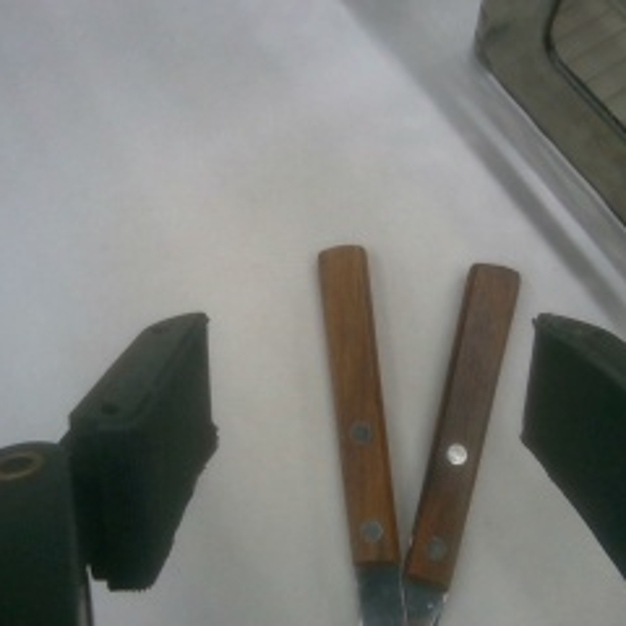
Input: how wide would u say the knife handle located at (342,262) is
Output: 0.6 in
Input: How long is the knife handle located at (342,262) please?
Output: 3.8 in
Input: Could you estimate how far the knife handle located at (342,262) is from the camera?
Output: 7.3 in
